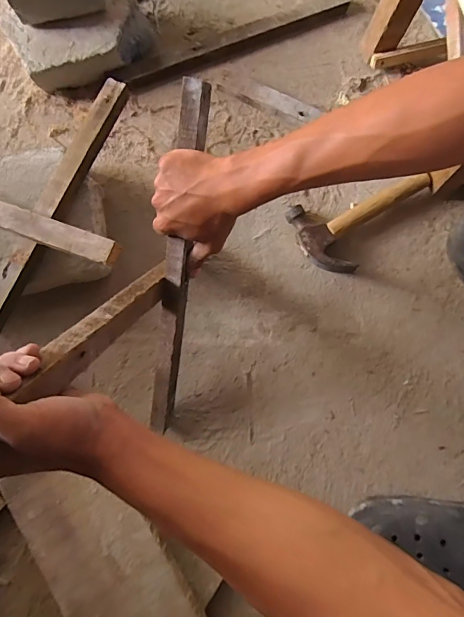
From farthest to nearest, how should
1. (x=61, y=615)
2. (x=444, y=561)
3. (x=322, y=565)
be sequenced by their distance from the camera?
(x=61, y=615), (x=444, y=561), (x=322, y=565)

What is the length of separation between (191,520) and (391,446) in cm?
38.3

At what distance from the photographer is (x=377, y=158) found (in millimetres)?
301

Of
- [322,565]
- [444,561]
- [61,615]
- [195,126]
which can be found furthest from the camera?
[61,615]

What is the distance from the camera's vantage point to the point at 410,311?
0.587 metres

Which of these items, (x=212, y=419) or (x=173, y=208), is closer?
(x=173, y=208)

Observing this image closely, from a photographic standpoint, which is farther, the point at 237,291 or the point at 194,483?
the point at 237,291

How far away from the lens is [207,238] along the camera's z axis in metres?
0.418

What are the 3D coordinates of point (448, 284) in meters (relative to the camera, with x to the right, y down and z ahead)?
(0.322, -0.037, 0.588)

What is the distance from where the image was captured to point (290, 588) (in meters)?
0.268

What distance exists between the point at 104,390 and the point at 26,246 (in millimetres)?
228

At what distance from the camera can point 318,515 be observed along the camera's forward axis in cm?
29.2

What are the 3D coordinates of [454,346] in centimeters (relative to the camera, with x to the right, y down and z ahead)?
(32.3, 5.4, 58.1)

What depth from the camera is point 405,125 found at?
278 mm

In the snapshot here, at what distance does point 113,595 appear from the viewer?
0.536 meters

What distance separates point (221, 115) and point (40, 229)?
335 mm

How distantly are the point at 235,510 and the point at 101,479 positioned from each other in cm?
9.6

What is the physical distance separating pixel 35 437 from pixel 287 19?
0.696 metres

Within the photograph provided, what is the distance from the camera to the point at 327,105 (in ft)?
2.028

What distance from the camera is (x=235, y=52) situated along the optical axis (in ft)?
2.070

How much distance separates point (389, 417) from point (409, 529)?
13.3cm

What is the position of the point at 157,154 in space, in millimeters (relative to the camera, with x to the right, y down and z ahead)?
(-120, -249, 624)

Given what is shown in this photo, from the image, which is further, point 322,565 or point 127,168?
point 127,168
